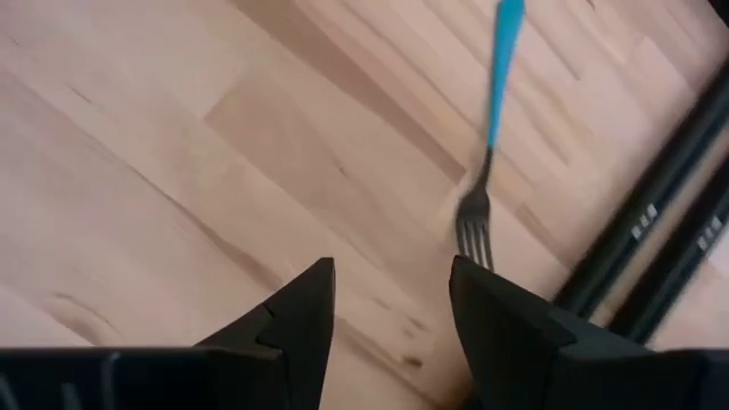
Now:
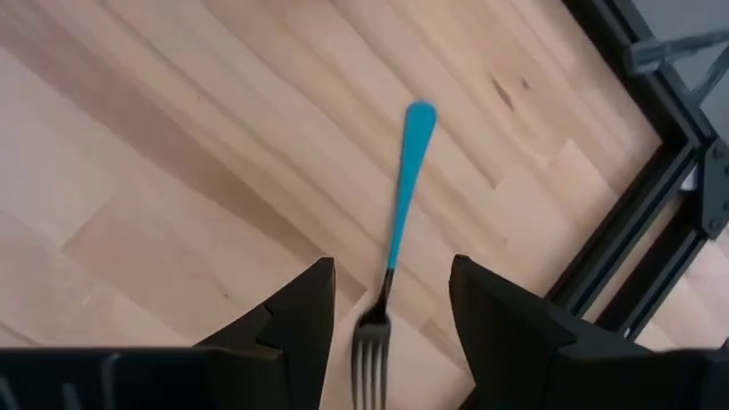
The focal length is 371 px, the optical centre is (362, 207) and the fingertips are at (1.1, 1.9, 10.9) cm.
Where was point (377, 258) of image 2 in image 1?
[476, 143]
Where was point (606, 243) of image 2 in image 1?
[685, 140]
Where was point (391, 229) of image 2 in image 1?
[487, 115]
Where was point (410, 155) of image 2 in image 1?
[503, 45]
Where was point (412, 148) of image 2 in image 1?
[504, 38]
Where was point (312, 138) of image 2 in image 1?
[415, 25]
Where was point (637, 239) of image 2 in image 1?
[714, 139]
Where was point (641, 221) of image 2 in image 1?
[717, 121]
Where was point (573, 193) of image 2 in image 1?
[651, 88]
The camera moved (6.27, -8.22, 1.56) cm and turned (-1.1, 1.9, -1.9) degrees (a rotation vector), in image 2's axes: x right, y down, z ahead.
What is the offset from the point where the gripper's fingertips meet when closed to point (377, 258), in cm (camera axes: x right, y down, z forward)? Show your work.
In image 1: (476, 143)
Lens distortion: small
With the camera's turn undone = (476, 143) rotated by (1.1, -1.9, 1.9) degrees = (465, 140)
Shift in y = 140 - 258 = -118 px
Pixels from centre = 140 - 207 = -67 px
Depth = (focal length * move down - pixels from centre * move ahead) / shift = (371 * (-8.22) - (-67) * 1.56) / (-118) = (-3049.62 - (-104.52)) / (-118) = -2945.1 / (-118) = 25.0 cm
Right of the camera = (x - centre x) * depth / focal length = (377 - 362) * 25.0 / 371 = 1.0 cm
Down from the camera = (y - centre y) * depth / focal length = (258 - 207) * 25.0 / 371 = 3.4 cm
Offset = (right, down, depth) - fingertips = (1.0, 3.4, 25.0) - (1.1, 1.9, 10.9) = (-0.1, 1.5, 14.1) cm
Between the fingers? no
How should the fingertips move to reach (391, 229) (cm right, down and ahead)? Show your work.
In image 1: (487, 115)
Lens distortion: small
With the camera's turn undone = (487, 115) rotated by (1.1, -1.9, 1.9) degrees = (477, 112)
Shift in y = 112 - 229 = -117 px
Pixels from centre = 112 - 207 = -95 px
Depth = (focal length * move down - pixels from centre * move ahead) / shift = (371 * (-8.22) - (-95) * 1.56) / (-117) = (-3049.62 - (-148.2)) / (-117) = -2901.42 / (-117) = 24.8 cm
Right of the camera = (x - centre x) * depth / focal length = (391 - 362) * 24.8 / 371 = 1.9 cm
Down from the camera = (y - centre y) * depth / focal length = (229 - 207) * 24.8 / 371 = 1.5 cm
Offset = (right, down, depth) - fingertips = (1.9, 1.5, 24.8) - (1.1, 1.9, 10.9) = (0.8, -0.4, 13.9) cm
Between the fingers? no
